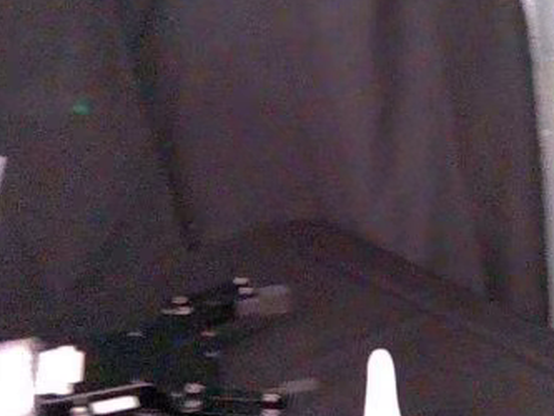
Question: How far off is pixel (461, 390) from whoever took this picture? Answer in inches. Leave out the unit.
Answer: 19

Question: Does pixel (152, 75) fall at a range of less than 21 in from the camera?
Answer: No.

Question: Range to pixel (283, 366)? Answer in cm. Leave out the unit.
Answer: 58

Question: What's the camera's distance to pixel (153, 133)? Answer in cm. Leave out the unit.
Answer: 82

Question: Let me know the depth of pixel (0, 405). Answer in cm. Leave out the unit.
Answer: 36

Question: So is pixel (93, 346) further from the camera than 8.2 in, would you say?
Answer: Yes.

